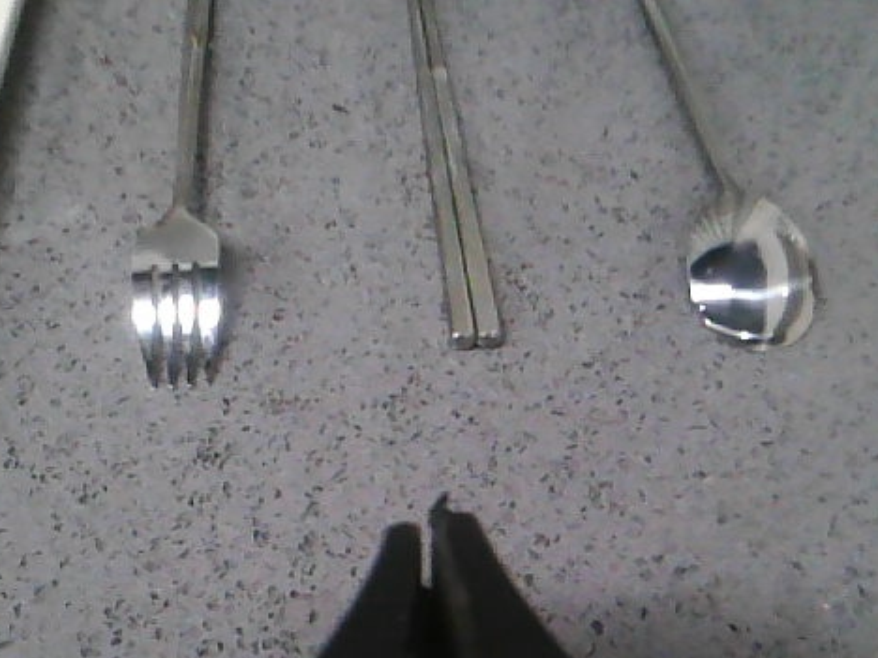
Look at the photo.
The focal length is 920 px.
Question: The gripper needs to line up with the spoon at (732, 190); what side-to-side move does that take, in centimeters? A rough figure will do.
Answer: Right: 9 cm

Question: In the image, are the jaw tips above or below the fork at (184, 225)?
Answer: Below

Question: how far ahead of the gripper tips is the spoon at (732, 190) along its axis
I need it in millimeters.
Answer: 185 mm

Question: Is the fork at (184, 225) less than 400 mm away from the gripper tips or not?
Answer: Yes

